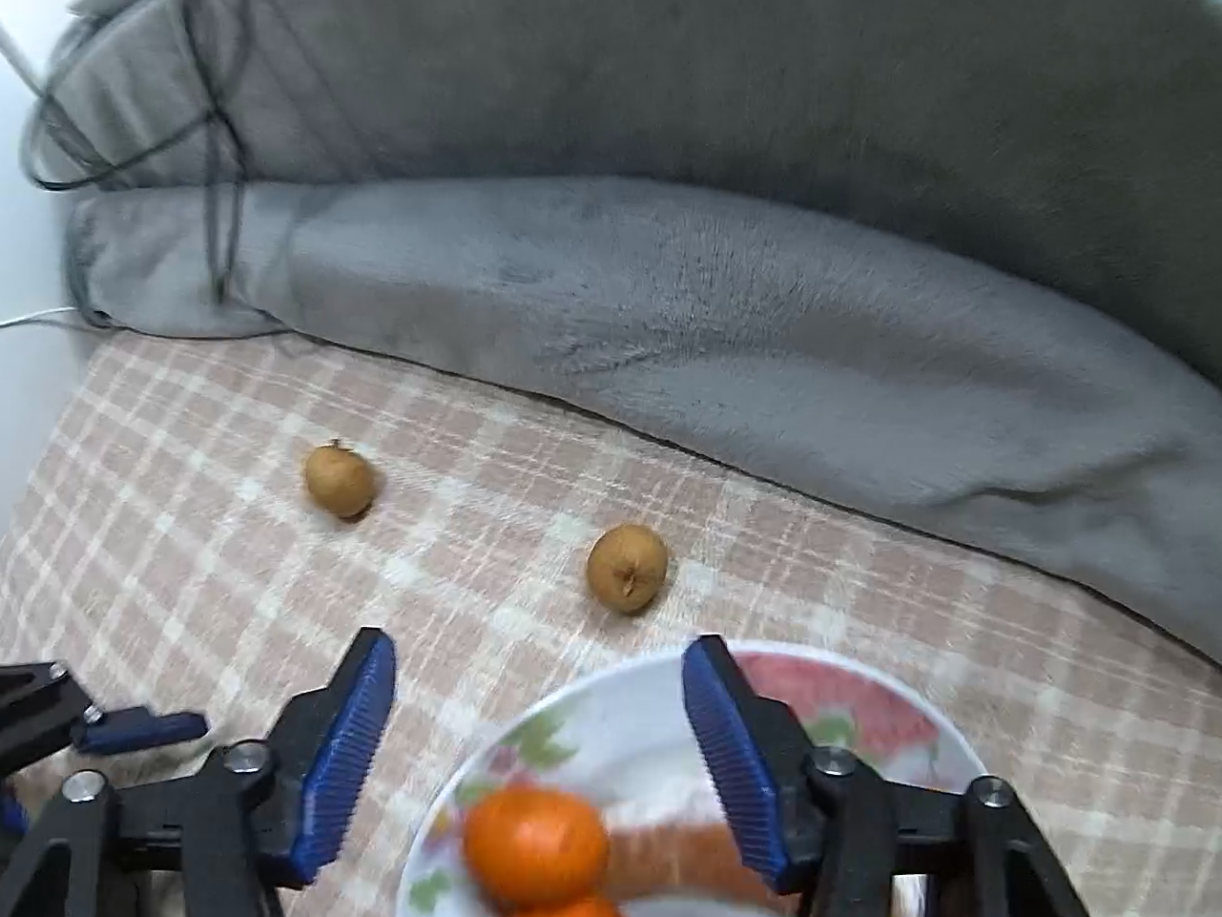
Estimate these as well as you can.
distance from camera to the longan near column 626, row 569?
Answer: 17.6 cm
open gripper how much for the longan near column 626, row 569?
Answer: 2.6 cm
